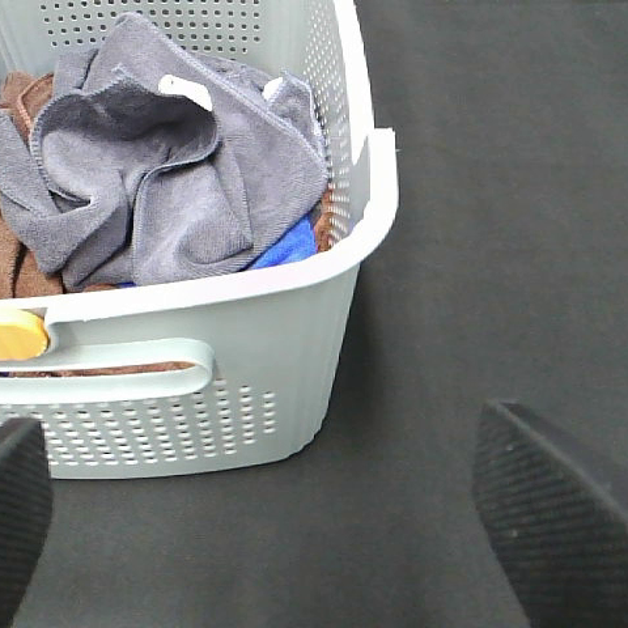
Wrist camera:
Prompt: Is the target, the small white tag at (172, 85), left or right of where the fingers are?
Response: My answer: left.

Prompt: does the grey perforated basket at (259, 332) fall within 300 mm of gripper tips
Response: Yes.

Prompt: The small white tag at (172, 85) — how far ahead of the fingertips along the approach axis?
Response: 11.3 in along the approach axis.

